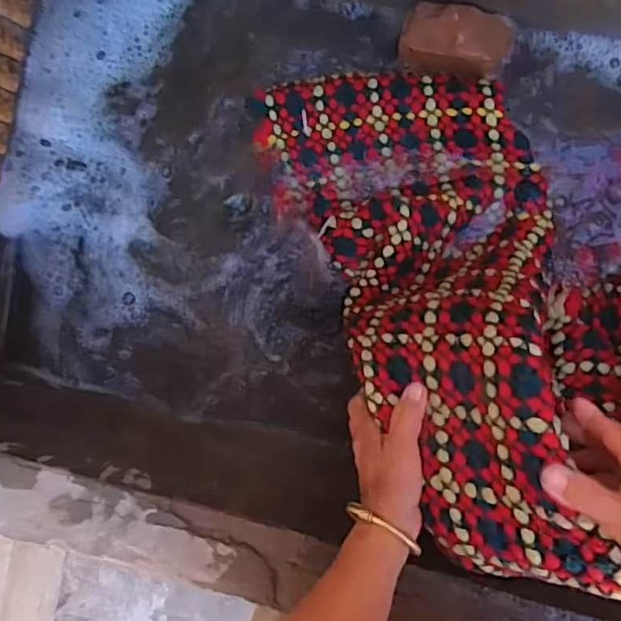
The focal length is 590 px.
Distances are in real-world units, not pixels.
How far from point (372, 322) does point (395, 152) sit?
0.663 ft

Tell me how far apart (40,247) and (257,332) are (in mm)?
260

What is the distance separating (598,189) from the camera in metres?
0.58

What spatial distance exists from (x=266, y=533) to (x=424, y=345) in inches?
8.34

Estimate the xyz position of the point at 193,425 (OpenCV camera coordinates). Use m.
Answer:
(-0.128, 0.126, 0.661)

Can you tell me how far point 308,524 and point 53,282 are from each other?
0.39 metres

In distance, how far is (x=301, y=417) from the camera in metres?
0.68

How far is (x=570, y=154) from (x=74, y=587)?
1175mm

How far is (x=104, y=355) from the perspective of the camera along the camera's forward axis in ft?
2.25

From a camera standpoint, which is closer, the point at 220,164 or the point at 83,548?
the point at 83,548

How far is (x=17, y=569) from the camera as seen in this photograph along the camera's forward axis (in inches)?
40.80

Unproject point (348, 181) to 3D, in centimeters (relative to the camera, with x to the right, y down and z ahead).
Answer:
(4.1, -14.1, 63.7)

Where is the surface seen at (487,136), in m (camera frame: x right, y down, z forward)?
(0.182, -0.178, 0.588)

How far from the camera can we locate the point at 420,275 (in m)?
0.62

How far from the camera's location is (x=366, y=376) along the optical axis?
0.49m

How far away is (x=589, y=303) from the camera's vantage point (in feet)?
1.89

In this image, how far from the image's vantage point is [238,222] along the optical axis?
2.094 ft

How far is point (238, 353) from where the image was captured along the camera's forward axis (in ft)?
2.18

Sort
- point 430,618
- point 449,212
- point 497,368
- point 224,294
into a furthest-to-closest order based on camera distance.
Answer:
point 224,294, point 449,212, point 430,618, point 497,368

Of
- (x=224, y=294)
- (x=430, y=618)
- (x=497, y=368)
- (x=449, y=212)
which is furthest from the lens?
(x=224, y=294)

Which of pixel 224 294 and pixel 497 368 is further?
pixel 224 294

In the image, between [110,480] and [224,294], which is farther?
[224,294]

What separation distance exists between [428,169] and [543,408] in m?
0.32
